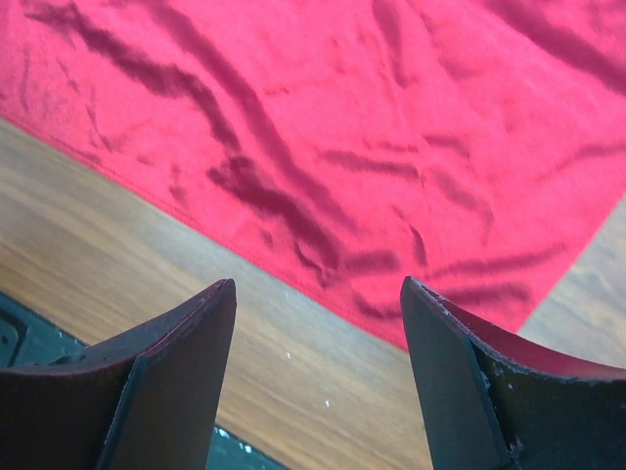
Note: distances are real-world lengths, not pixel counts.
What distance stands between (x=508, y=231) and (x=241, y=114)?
0.199 m

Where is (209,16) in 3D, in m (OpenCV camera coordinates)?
(-0.075, -0.152, 0.257)

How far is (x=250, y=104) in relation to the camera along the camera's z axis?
0.867 feet

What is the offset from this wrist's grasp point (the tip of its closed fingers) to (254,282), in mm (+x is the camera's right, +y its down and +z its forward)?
(-48, 13, 140)

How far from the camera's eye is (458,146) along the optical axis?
25.2cm

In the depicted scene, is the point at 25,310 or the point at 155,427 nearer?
the point at 155,427

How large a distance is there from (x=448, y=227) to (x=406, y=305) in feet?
0.443

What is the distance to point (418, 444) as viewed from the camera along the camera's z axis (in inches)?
11.71

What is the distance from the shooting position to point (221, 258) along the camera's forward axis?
11.39 inches

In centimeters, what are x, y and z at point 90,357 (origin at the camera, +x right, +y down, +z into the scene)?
(-4.5, 2.3, 7.5)

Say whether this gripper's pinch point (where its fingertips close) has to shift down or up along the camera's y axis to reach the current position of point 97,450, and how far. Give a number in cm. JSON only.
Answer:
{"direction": "down", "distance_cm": 1.7}

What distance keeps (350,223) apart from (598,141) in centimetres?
16.5

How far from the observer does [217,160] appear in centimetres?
27.5

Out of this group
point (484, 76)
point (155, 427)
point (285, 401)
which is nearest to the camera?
point (155, 427)

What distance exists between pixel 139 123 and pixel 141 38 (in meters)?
0.058

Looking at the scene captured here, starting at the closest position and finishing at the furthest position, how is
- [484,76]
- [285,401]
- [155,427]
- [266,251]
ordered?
[155,427] < [484,76] < [266,251] < [285,401]

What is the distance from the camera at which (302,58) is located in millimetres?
254

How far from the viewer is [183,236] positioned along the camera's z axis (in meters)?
0.290

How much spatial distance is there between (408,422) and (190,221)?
22.6cm

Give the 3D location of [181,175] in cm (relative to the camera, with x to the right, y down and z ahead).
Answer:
(-10.2, -4.8, 28.1)

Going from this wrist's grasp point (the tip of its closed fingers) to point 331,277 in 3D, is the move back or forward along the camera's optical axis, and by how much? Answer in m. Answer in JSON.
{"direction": "forward", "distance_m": 0.129}

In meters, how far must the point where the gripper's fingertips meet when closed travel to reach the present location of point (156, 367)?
0.078

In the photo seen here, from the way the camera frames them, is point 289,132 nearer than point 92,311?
Yes

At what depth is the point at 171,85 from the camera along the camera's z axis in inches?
10.61

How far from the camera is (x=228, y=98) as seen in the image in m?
0.266

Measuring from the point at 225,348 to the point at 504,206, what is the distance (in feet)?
0.676

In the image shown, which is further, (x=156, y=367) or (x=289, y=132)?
(x=289, y=132)
